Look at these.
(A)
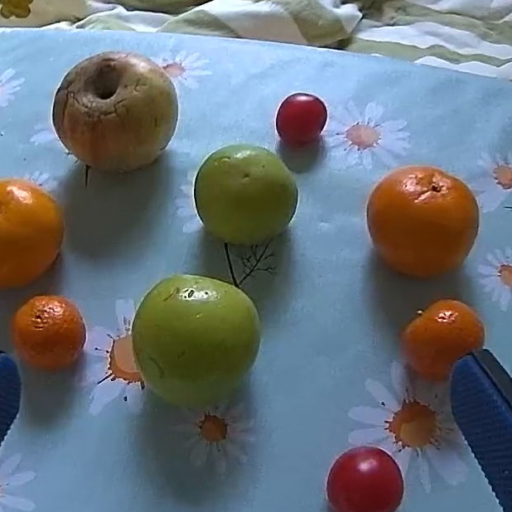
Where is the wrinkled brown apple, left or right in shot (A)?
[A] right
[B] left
B

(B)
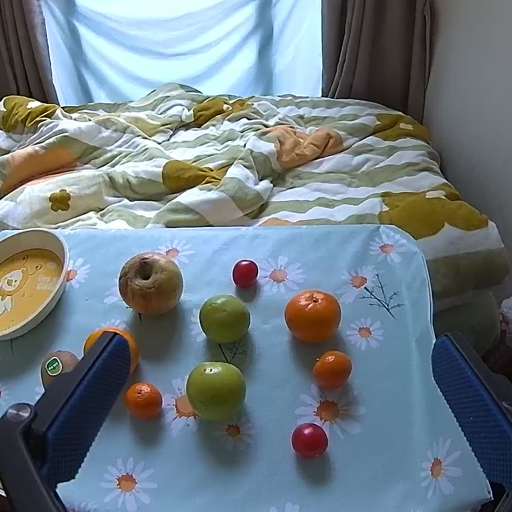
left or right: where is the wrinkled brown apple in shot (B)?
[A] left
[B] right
A

